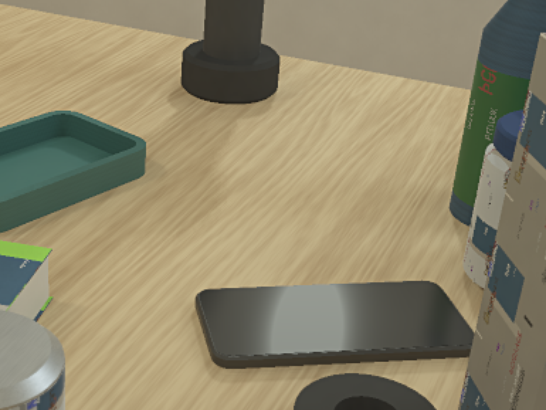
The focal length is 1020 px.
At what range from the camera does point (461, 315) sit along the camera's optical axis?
59.2 centimetres

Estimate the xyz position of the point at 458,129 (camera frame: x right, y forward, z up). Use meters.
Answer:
(0.154, 0.879, 0.063)

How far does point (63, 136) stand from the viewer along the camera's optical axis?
790 mm

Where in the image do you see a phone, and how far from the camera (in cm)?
(331, 324), 57.0 cm

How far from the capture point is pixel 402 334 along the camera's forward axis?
0.568 m

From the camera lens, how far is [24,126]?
0.759m

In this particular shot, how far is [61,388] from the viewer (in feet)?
1.005

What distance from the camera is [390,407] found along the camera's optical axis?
0.491 metres

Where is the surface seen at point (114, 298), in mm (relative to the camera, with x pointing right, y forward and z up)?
(-93, 588, -55)

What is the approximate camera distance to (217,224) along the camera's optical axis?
685mm

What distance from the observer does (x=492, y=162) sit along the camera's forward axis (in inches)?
23.87
